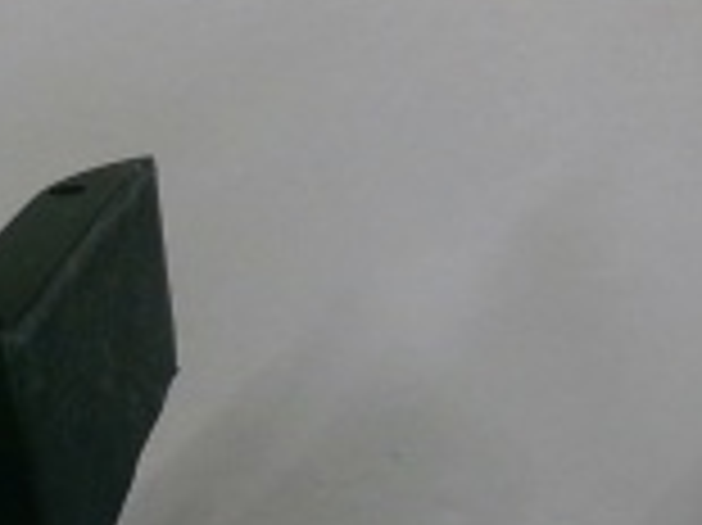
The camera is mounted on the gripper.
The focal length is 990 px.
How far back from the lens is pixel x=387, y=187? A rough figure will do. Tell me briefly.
Its depth is about 6 inches.
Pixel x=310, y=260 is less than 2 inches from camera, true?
No
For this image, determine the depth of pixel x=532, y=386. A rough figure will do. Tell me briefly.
It's 5 inches away.
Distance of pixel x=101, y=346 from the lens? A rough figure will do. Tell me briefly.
Close to 3 inches.
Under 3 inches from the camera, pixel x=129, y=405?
No
